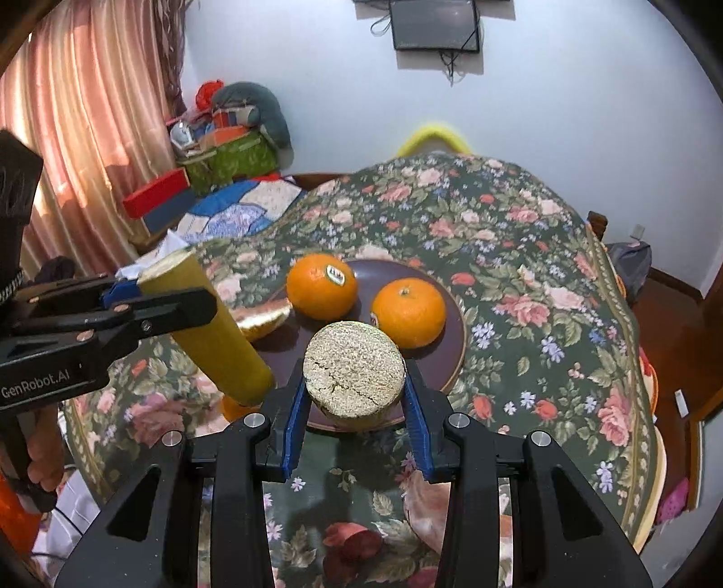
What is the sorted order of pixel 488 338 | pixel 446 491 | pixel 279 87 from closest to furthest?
pixel 446 491
pixel 488 338
pixel 279 87

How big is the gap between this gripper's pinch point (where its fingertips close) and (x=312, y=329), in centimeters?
14.5

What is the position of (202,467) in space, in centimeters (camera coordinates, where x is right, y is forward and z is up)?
(-4.2, 6.0, -4.7)

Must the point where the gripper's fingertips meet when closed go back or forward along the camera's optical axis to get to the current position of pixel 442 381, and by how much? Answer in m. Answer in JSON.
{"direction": "forward", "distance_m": 0.068}

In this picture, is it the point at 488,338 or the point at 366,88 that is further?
the point at 366,88

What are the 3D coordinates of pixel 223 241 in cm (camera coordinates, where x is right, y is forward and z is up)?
(-22.4, 44.0, 10.1)

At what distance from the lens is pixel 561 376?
0.638 feet

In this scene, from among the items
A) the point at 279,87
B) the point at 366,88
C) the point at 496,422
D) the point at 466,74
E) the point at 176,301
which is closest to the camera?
the point at 176,301

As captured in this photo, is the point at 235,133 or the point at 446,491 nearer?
the point at 446,491

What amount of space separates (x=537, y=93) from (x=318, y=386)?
4.804 ft

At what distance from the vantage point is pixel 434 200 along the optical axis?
0.464 metres

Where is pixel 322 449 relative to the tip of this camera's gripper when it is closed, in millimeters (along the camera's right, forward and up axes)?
(-23, 51, -71)

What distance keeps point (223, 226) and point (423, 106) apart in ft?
3.540

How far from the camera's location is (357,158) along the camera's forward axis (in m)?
1.457

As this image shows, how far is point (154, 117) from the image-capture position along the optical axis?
114.0 cm

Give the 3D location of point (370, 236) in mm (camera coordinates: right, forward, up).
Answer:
(28, 447, 102)

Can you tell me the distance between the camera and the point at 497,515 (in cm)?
4.1

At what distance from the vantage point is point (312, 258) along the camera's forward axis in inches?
10.02

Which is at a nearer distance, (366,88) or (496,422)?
(496,422)

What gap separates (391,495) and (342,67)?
163.2cm

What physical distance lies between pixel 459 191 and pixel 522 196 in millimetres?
136

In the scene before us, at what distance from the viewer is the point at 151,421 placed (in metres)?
0.190

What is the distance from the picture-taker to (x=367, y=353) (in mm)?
102

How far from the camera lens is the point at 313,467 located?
169 millimetres

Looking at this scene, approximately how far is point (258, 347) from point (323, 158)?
1.571 meters

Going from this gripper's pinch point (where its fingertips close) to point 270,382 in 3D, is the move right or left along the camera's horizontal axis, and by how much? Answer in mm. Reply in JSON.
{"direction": "left", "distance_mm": 57}

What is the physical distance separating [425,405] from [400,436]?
113 mm
